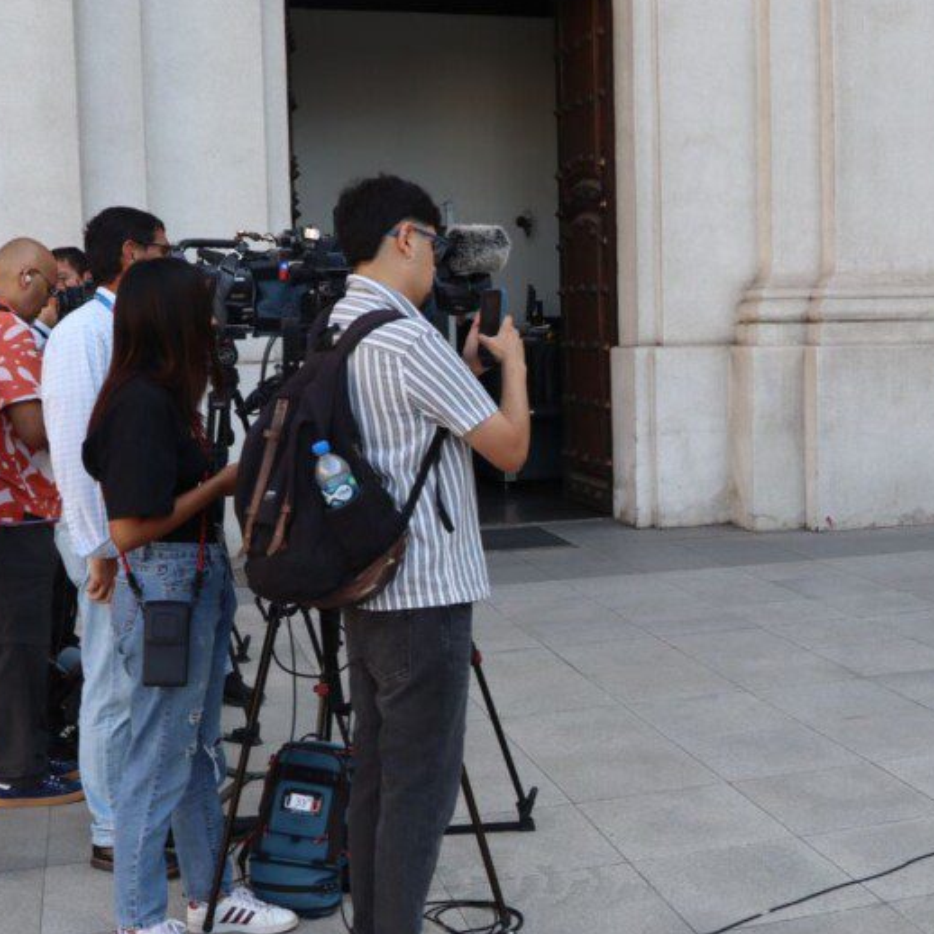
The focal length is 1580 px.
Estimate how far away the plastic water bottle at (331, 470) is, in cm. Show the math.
Edge pixels: (316, 440), (346, 504)
Physical span ≈ 14.6 cm
Apparent span = √((346 − 316)² + (504 − 440)²) = 71 px
Distance from the camera = focal length × physical span / apparent span = 1580 × 14.6 / 71 = 324.9 cm
